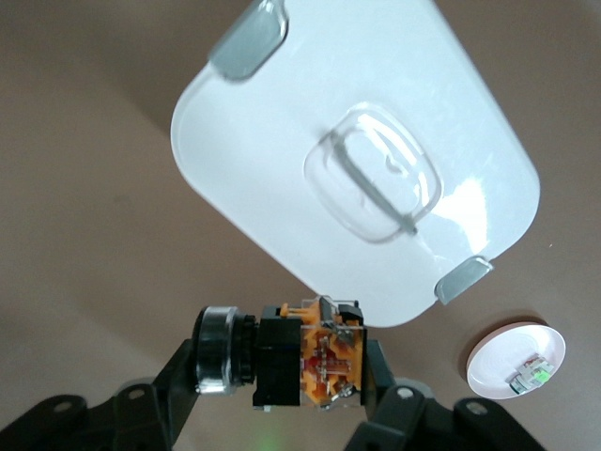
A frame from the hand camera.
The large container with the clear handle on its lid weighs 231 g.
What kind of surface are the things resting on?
A plain brownish surface
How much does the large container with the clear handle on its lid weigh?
231 g
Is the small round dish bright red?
No, the small round dish is white.
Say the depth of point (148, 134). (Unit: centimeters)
43.2 centimeters
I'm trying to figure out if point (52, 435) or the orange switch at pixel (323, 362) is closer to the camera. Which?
point (52, 435)
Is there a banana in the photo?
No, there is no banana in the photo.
